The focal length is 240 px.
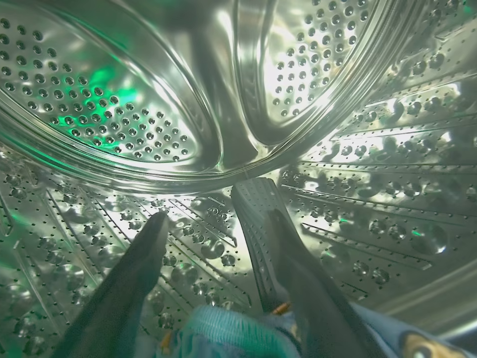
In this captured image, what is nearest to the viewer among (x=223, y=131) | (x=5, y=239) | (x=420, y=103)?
(x=5, y=239)

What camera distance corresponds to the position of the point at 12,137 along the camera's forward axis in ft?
0.781

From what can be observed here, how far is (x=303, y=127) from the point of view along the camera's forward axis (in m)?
0.330

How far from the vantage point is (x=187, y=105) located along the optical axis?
0.294 m

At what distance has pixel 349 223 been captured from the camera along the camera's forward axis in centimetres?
24.9

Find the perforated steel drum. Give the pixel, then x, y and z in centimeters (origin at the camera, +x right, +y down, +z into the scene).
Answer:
[79, 100], at (-18.1, -9.0, 26.2)

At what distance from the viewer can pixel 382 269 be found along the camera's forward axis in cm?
20.5

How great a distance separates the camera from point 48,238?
21.0cm

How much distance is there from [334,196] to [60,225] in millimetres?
285

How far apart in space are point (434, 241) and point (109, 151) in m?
0.340

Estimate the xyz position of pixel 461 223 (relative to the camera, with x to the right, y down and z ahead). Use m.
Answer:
(0.164, 0.032, 0.184)

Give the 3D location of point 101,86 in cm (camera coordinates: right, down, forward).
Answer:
(-15.5, -10.4, 26.2)

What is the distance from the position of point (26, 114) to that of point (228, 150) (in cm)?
23.8

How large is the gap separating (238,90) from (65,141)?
0.215 meters

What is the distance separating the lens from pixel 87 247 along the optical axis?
22.5 centimetres

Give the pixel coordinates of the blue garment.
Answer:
(223,333)

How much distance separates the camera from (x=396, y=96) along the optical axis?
262mm

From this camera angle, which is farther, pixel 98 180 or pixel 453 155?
pixel 98 180
